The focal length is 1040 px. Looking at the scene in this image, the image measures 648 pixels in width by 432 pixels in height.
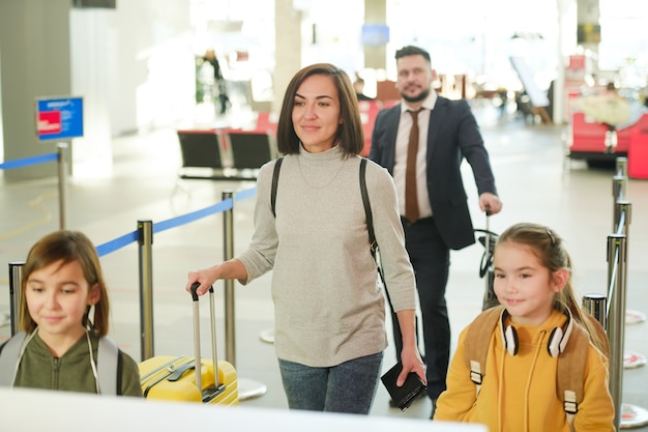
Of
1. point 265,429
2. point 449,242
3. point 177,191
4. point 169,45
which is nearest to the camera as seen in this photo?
point 265,429

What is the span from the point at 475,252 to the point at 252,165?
609 centimetres

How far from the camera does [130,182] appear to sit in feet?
56.3

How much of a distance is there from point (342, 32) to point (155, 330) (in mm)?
43384

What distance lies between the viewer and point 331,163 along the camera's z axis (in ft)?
11.4

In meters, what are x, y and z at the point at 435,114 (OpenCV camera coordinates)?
(0.60, -0.55, 5.64)

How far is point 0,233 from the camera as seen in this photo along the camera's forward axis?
12047 millimetres

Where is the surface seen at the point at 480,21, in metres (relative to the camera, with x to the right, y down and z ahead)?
(7.13, -8.84, 47.38)

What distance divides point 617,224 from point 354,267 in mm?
3571

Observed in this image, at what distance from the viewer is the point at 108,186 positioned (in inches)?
653

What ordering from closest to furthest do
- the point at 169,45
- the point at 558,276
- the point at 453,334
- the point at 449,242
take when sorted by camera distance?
the point at 558,276, the point at 449,242, the point at 453,334, the point at 169,45

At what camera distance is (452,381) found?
3.16m

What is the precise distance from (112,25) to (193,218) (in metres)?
22.5

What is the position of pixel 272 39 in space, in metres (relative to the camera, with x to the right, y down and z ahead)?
(-2.33, -8.00, 47.38)

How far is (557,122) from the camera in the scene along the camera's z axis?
31.6m

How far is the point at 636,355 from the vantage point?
277 inches

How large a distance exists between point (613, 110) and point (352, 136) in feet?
50.3

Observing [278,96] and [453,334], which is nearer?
[453,334]

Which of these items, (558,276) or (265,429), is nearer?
(265,429)

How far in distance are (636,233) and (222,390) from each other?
8922mm

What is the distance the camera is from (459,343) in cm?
320

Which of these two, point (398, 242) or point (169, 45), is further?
point (169, 45)

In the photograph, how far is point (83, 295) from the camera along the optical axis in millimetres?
2908
